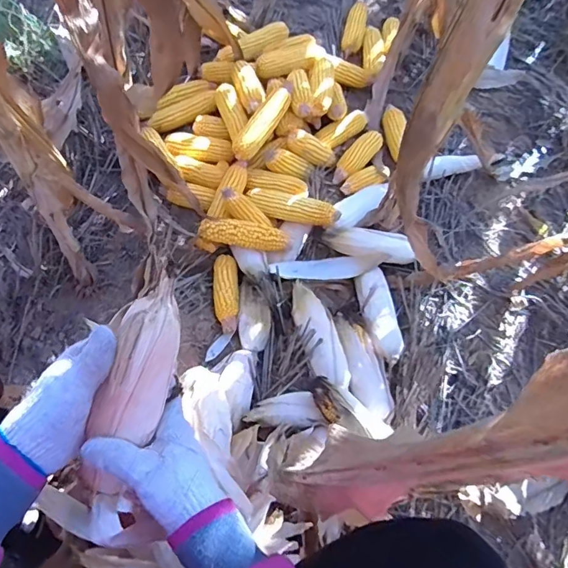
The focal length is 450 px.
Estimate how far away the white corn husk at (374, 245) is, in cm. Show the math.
Opposite edges: (322, 237), (413, 252)
Actual size ~ 19.3 cm
Apparent size = sqrt((413 - 322)**2 + (252 - 237)**2) = 92 px
Distance = focal length * actual size / apparent size = 450 * 19.3 / 92 = 94.4 cm
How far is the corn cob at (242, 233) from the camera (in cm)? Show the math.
Opposite edges: (198, 226), (288, 242)
Actual size ~ 18.8 cm
Apparent size = sqrt((288 - 198)**2 + (242 - 226)**2) = 91 px
Distance = focal length * actual size / apparent size = 450 * 18.8 / 91 = 93.0 cm
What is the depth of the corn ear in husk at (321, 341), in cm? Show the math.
Opposite edges: (298, 280), (339, 387)
Actual size ~ 21.4 cm
Apparent size = sqrt((339 - 298)**2 + (387 - 280)**2) = 115 px
Distance = focal length * actual size / apparent size = 450 * 21.4 / 115 = 83.7 cm
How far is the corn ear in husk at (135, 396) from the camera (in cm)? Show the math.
Opposite edges: (165, 271), (113, 494)
Actual size ~ 19.5 cm
Apparent size = sqrt((165 - 113)**2 + (494 - 271)**2) = 229 px
Distance = focal length * actual size / apparent size = 450 * 19.5 / 229 = 38.3 cm
